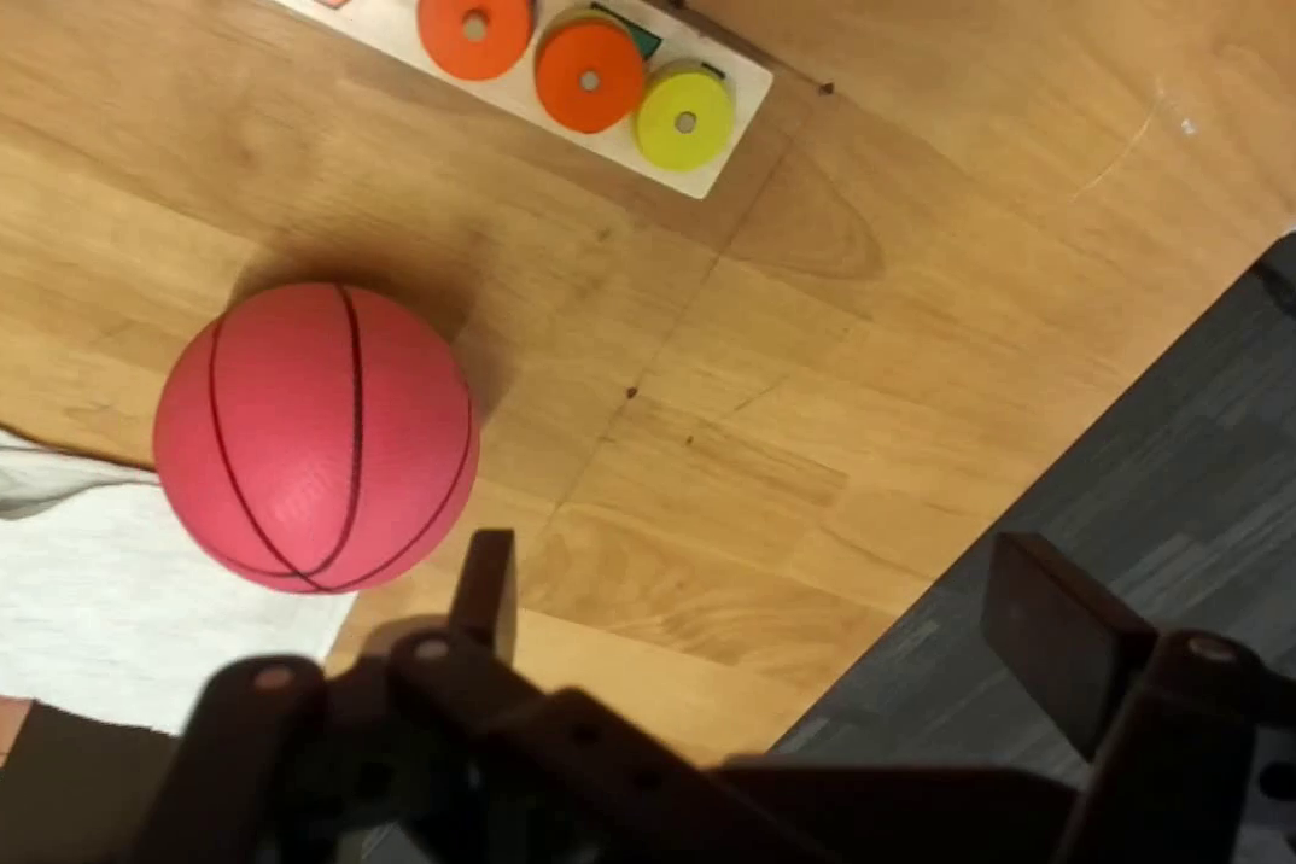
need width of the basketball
114 mm

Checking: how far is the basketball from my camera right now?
296 mm

